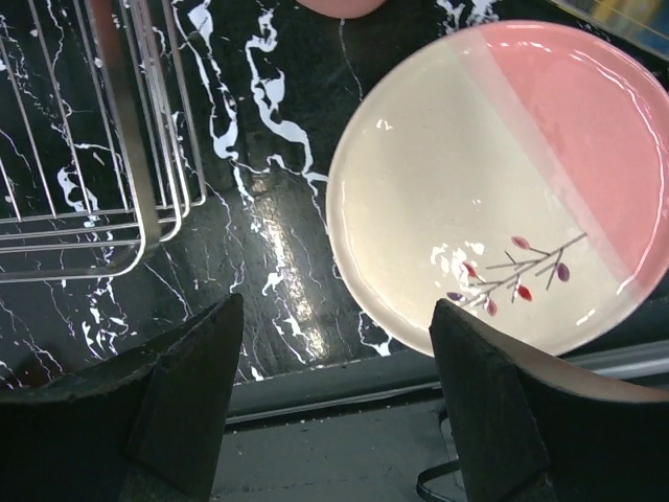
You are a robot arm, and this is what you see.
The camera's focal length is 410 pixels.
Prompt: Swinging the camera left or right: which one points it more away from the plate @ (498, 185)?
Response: Left.

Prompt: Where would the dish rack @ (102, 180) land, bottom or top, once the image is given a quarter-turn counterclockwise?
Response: Bottom.

